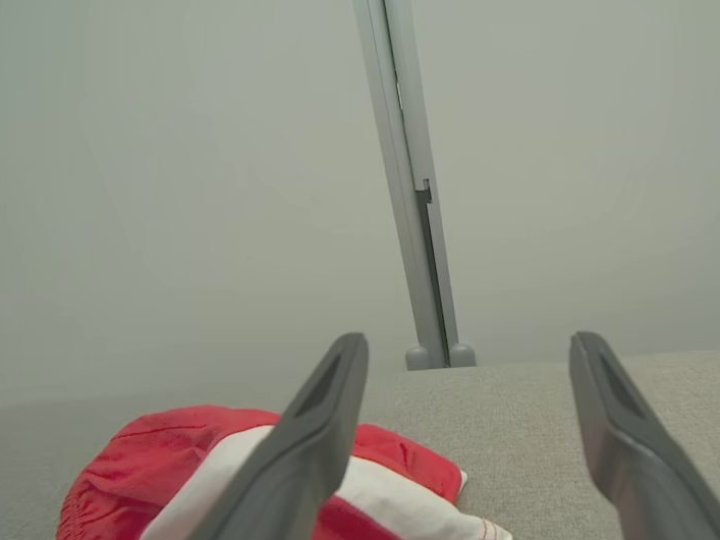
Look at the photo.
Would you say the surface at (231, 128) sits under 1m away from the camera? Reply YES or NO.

YES.

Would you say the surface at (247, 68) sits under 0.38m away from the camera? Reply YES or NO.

NO.

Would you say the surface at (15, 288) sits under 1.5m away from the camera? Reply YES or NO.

YES.

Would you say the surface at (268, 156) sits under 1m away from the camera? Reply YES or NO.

YES.

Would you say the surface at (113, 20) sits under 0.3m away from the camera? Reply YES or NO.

NO.

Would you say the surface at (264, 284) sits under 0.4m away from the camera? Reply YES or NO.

NO.

